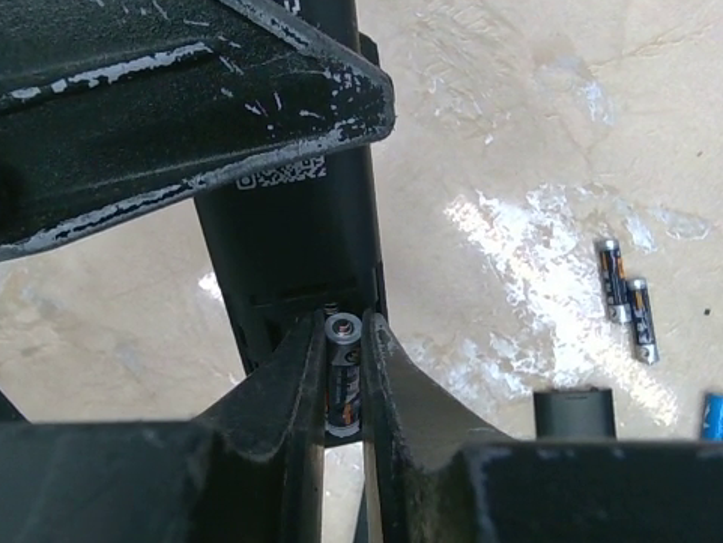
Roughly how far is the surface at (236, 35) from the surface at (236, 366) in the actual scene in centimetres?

Roughly 24.9 cm.

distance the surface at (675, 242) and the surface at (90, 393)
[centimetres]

About 32.6 cm, straight-line.

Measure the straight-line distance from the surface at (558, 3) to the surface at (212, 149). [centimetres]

~26.4 cm

